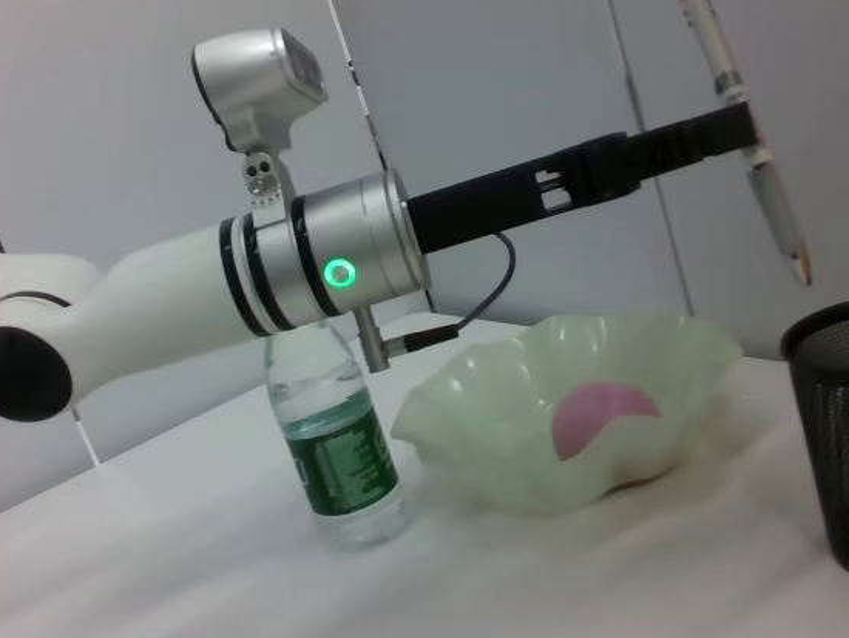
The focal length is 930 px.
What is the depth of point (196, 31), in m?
0.928
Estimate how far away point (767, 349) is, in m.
0.655
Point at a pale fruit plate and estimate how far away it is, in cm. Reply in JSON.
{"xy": [479, 416], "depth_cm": 65.5}
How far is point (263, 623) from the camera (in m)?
0.537
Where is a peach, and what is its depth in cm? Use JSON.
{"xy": [602, 416], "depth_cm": 53.6}
